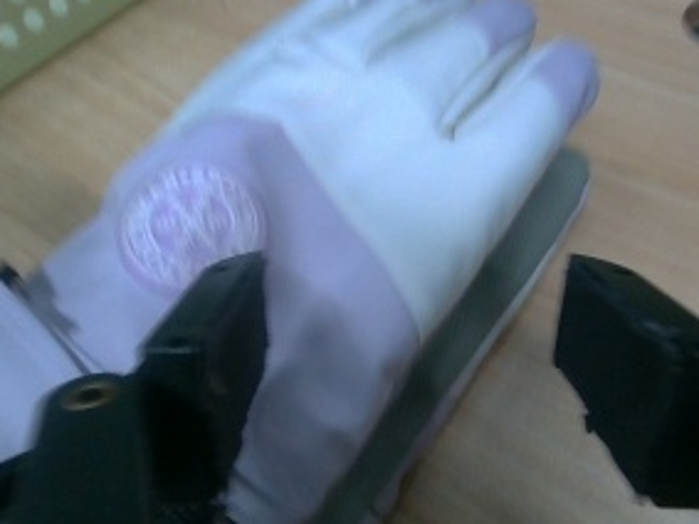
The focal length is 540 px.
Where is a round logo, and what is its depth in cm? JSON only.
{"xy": [188, 228], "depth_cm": 9.4}
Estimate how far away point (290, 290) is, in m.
0.09
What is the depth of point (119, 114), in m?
0.25
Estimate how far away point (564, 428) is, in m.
0.15
